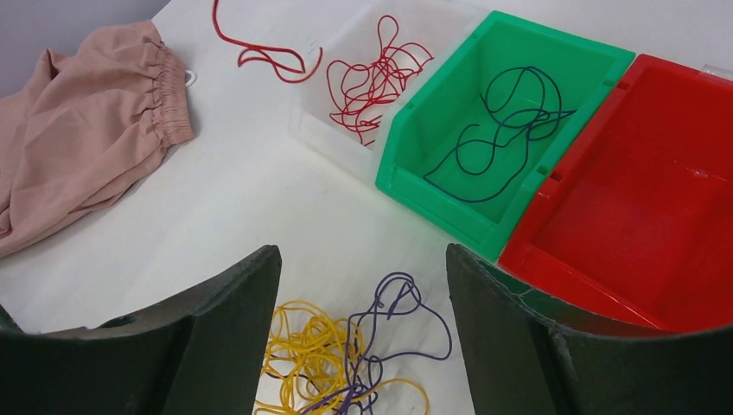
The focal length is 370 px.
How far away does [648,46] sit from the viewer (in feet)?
1.203

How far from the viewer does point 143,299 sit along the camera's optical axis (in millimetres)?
373

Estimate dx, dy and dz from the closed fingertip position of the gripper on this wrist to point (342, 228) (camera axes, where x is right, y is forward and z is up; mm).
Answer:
(-19, 205, -2)

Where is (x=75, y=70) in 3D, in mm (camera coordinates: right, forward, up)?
(-343, 440, 164)

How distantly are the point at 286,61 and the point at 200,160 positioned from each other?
0.560 feet

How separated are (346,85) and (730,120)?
0.316 m

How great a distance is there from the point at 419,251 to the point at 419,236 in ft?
0.046

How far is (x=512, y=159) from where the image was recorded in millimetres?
338

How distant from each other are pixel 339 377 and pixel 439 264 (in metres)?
0.121

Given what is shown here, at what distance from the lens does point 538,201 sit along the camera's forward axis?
0.243 metres

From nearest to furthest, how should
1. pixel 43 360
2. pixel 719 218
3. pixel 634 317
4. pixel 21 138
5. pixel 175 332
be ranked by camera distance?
pixel 43 360
pixel 175 332
pixel 634 317
pixel 719 218
pixel 21 138

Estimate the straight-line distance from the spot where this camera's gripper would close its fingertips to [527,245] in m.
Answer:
0.158

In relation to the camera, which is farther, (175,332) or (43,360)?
(175,332)

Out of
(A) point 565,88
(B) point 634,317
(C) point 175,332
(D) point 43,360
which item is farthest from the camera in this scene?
(A) point 565,88

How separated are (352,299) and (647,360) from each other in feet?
0.933

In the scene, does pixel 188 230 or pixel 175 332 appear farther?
pixel 188 230

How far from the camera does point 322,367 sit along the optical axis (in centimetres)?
29.6

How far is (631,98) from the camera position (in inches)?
10.90

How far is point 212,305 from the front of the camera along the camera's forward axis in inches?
3.38

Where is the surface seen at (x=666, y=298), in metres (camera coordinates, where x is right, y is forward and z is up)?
(0.213, 0.261, -0.064)

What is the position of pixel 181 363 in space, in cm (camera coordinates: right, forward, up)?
(-3.5, 7.0, -2.9)

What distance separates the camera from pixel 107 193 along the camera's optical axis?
431 millimetres

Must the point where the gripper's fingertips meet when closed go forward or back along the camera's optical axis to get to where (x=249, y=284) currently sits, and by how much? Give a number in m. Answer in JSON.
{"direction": "back", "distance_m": 0.041}

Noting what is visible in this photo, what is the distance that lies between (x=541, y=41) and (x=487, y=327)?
0.950ft

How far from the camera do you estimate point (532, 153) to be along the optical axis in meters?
0.334

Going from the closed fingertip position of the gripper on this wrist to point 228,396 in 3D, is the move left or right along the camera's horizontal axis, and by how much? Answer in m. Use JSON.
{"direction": "left", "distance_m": 0.033}
